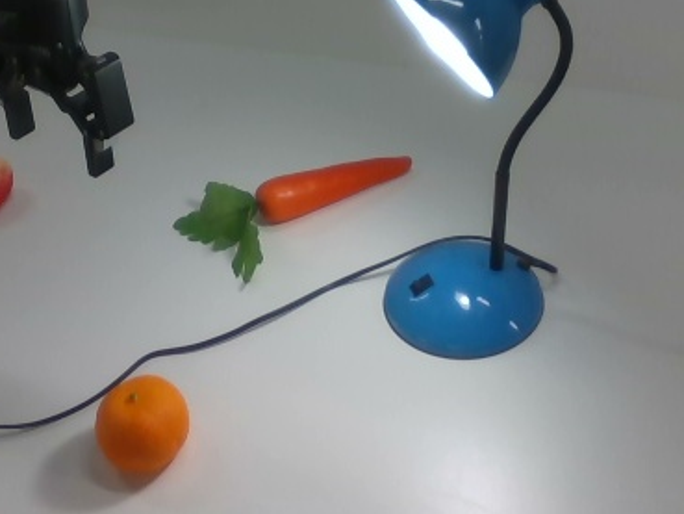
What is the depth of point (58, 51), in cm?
80.3
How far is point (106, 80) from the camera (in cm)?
79.8
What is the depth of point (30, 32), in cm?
78.6
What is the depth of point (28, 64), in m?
0.835
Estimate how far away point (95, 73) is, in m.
0.788
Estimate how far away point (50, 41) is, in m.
0.793
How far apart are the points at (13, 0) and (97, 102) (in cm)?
9.2
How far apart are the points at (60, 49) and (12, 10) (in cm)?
4.7
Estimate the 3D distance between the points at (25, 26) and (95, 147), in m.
0.110
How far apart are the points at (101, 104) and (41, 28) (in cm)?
6.7
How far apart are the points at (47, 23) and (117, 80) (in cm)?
6.4
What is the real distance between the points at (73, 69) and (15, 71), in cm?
5.9
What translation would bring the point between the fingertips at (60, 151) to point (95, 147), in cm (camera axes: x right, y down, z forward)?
3.5, -0.5, -4.7
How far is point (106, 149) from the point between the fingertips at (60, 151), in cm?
6.2
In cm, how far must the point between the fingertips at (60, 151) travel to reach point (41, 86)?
6.8
